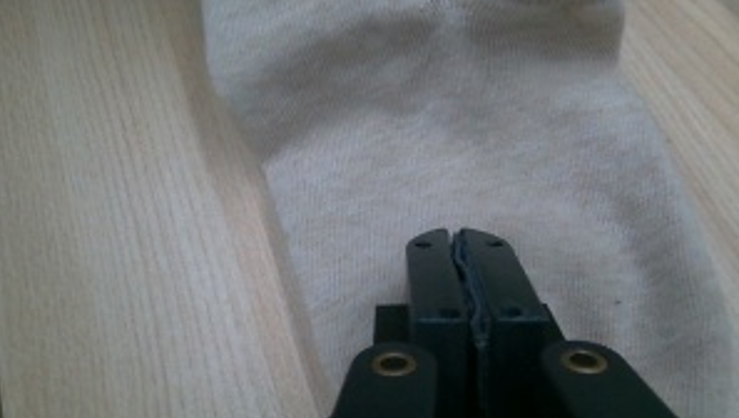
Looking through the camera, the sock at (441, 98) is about 14cm away.
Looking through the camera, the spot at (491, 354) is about 7cm away.
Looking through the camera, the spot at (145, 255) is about 13cm away.
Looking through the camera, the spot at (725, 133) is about 12cm away.
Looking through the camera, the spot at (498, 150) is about 12cm away.
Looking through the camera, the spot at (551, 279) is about 10cm away.
